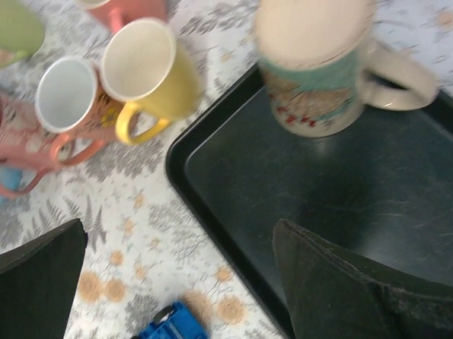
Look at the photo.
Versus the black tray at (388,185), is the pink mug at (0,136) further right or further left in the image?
left
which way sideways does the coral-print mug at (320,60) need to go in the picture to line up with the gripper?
left
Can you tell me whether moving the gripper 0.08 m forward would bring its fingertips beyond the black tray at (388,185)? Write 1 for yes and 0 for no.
0
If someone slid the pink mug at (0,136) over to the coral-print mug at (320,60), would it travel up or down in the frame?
up
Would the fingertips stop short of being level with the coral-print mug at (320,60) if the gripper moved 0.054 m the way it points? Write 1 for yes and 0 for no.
1
